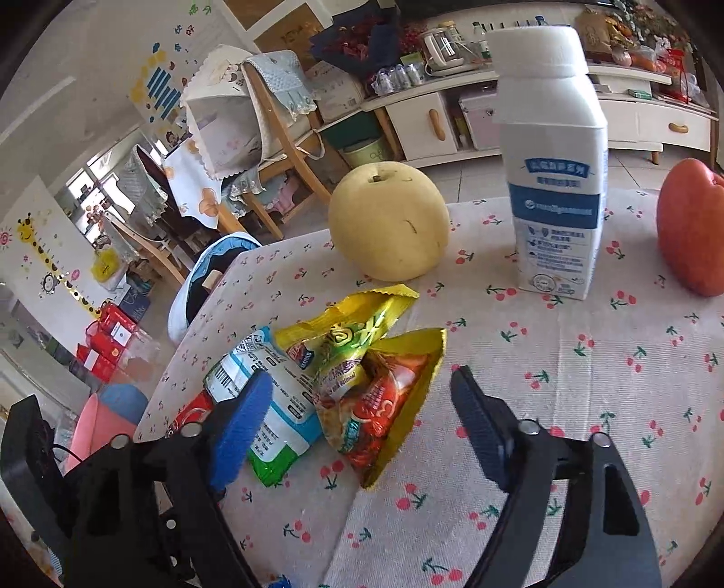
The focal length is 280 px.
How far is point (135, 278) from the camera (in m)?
2.435
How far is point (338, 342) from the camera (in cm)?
11.9
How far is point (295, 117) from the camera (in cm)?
100.7
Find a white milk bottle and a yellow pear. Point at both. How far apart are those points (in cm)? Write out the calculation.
White milk bottle: at (552, 180), depth ≈ 8.4 cm
Yellow pear: at (388, 226), depth ≈ 15.3 cm
Offset across the image ≈ 6.0 cm
Depth offset = 15.3 - 8.4 = 6.9 cm
Straight-line distance = √(offset across the image² + depth offset²) = √(6.0² + 6.9²) = 9.1 cm
